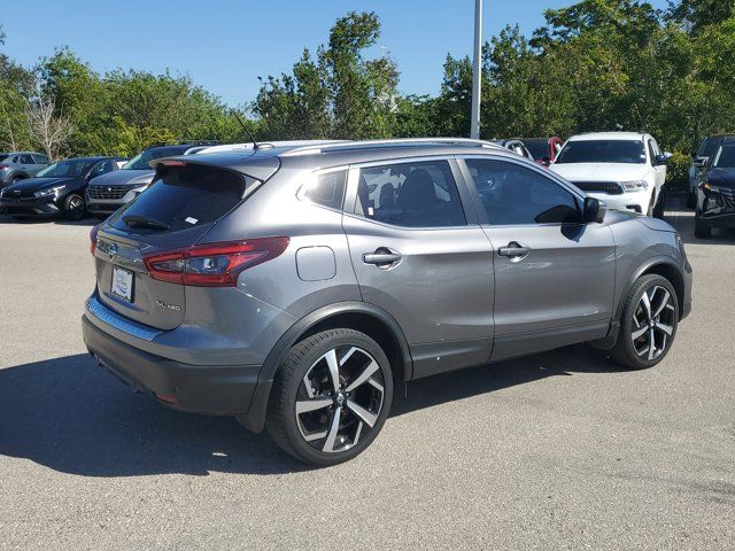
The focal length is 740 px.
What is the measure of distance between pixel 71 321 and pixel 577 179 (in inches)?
326

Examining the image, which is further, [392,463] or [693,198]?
[693,198]

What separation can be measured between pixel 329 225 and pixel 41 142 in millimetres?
39630

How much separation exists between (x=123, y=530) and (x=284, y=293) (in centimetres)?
130

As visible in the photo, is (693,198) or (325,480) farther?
(693,198)

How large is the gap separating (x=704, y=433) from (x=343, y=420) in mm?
2141

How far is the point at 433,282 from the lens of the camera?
13.8 ft

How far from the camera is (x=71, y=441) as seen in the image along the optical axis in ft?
14.1

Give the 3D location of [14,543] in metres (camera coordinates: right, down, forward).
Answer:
(-1.53, 1.16, 3.21)

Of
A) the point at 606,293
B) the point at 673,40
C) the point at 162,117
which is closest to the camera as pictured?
the point at 606,293

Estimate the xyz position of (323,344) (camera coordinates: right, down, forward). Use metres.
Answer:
(-0.23, 0.36, 3.81)

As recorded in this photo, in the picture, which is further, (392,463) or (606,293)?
(606,293)

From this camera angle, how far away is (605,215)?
17.6 feet

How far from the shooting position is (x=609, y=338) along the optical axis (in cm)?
532

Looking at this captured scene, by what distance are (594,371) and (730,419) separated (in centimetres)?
116

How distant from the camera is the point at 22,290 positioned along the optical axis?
28.6ft

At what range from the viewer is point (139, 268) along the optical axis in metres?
3.88

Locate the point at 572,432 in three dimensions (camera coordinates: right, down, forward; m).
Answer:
(1.22, 0.93, 4.41)

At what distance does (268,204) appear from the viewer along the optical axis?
12.4ft

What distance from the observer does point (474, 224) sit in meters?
4.50

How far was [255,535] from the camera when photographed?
3.28 metres

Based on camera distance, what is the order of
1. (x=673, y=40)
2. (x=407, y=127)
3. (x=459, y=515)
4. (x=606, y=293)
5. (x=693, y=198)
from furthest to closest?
(x=407, y=127) → (x=673, y=40) → (x=693, y=198) → (x=606, y=293) → (x=459, y=515)

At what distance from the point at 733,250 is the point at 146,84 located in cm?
3406
